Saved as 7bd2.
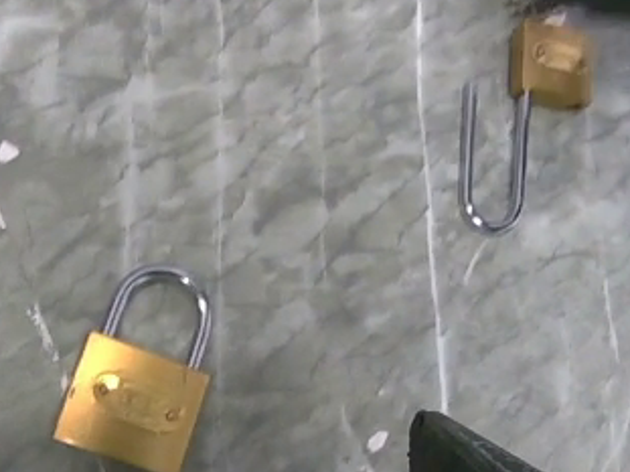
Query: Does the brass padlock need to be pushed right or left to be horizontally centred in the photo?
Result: Right.
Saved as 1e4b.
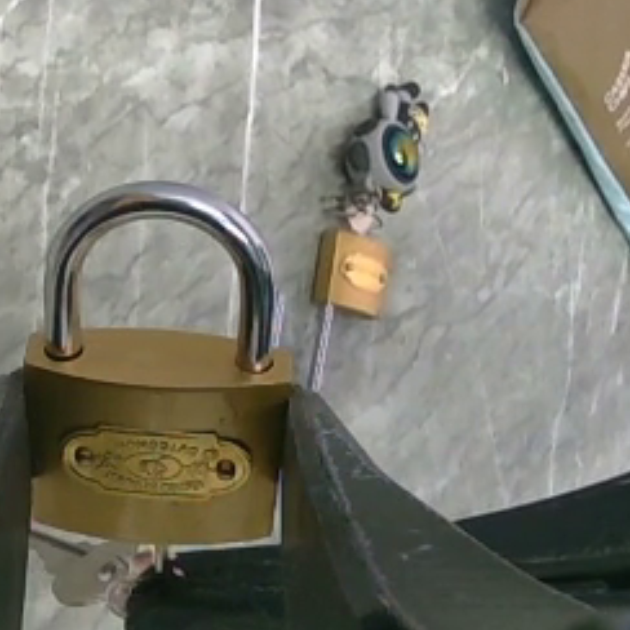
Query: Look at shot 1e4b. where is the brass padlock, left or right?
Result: Left.
